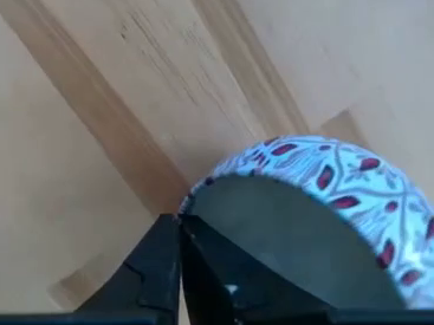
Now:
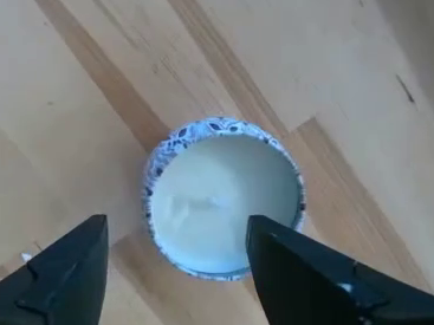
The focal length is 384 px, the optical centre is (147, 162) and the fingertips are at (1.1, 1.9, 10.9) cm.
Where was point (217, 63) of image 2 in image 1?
[216, 23]
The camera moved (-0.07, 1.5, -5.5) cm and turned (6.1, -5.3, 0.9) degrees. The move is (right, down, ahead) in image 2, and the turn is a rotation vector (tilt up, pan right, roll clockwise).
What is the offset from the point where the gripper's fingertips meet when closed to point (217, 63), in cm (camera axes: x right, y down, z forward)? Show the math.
Same point in image 1: (216, 23)
Lens distortion: small
Corrected for the turn = (216, 23) rotated by (-6.1, 5.3, -0.9) degrees = (249, 64)
Parallax in x = 249 - 217 = 32 px
Pixels from centre = 249 - 147 = 102 px
Depth = (focal length * move right - pixels from centre * move ahead) / parallax = (384 * (-0.07) - 102 * (-5.5)) / 32 = (-26.88 - (-561)) / 32 = 534.12 / 32 = 16.7 cm
Right of the camera = (x - centre x) * depth / focal length = (217 - 147) * 16.7 / 384 = 3.0 cm
Down from the camera = (y - centre y) * depth / focal length = (63 - 162) * 16.7 / 384 = -4.3 cm
Offset = (right, down, depth) - fingertips = (3.0, -4.3, 16.7) - (1.1, 1.9, 10.9) = (1.9, -6.2, 5.8) cm
Between the fingers? no
